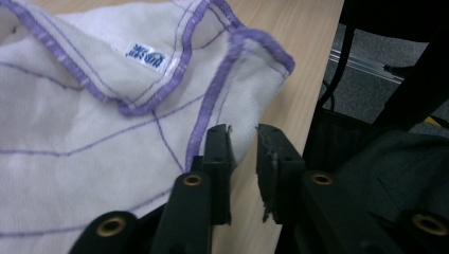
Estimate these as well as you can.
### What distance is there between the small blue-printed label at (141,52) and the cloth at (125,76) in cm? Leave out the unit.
2.3

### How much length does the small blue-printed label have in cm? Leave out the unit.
2.7

